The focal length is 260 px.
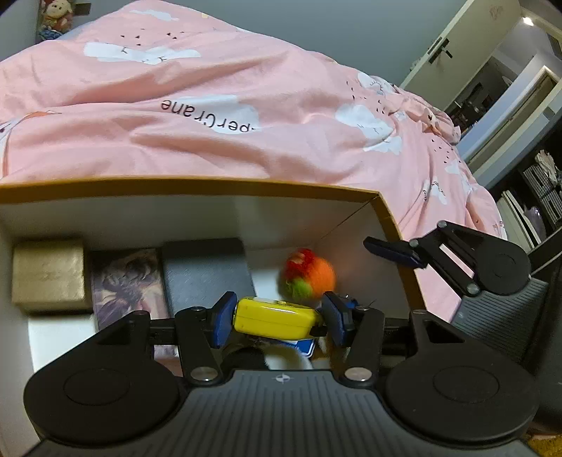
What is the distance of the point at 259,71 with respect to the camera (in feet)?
1.24

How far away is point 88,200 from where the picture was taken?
0.382 ft

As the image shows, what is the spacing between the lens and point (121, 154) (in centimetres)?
22.7

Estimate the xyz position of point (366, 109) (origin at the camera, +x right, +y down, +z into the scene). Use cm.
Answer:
(20.4, -30.1, 55.6)

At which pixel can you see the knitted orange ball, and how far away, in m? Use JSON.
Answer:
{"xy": [308, 274], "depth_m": 0.229}

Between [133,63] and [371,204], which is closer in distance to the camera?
[371,204]

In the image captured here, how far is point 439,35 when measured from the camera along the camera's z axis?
1.19 meters

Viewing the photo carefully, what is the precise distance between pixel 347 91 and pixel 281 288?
0.48 m

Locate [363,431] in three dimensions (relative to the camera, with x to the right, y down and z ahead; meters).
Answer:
(0.017, 0.040, 0.041)

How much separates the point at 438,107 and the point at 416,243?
94.96 inches

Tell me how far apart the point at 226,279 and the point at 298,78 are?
382mm

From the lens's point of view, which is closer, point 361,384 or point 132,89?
point 361,384

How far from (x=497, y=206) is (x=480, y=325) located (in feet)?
7.44

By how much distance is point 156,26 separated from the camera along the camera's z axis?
450mm

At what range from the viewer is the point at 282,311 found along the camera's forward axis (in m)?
0.14

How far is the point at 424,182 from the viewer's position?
0.55 meters

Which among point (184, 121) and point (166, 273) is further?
point (184, 121)

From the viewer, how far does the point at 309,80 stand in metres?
0.42
